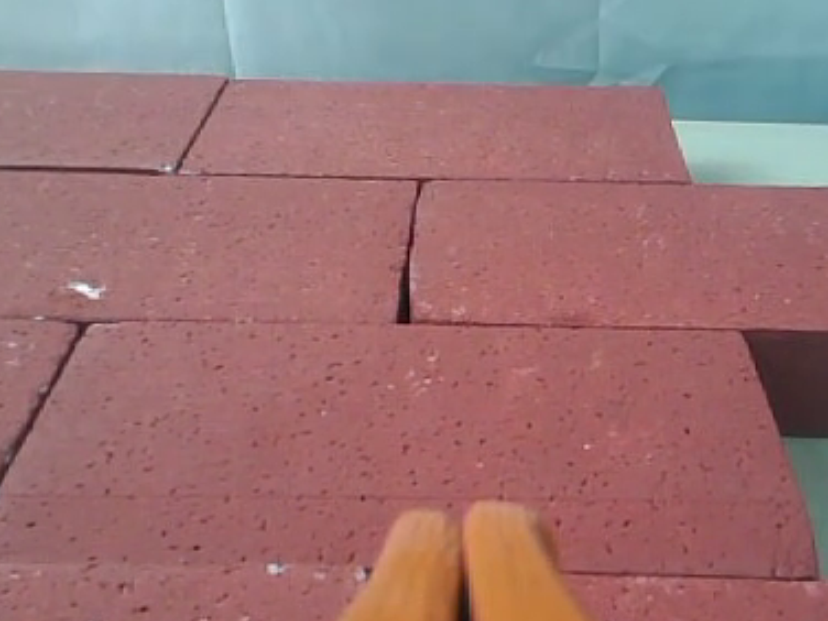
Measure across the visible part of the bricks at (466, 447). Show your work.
Physical size ≈ 23.5 cm
Edges: (34, 437), (785, 455)
Size in the image = √((785 − 34)² + (455 − 437)²) = 751 px
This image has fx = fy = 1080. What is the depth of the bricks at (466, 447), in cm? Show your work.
Distance from the camera = focal length × physical size ÷ size in the image = 1080 × 23.5 ÷ 751 = 33.8 cm
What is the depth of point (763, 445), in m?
0.342
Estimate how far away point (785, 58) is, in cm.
66.7
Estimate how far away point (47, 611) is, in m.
0.283
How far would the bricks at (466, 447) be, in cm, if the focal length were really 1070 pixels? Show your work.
Distance from the camera = focal length × physical size ÷ size in the image = 1070 × 23.5 ÷ 751 = 33.5 cm
